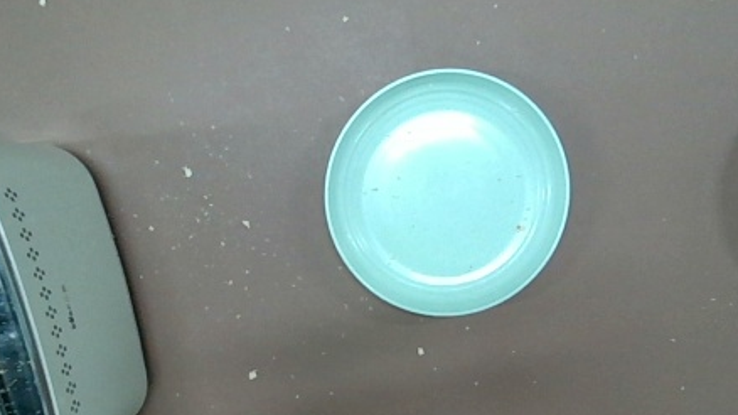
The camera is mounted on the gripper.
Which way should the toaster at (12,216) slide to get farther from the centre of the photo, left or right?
Left

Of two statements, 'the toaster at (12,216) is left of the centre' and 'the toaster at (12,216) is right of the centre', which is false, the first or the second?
The second

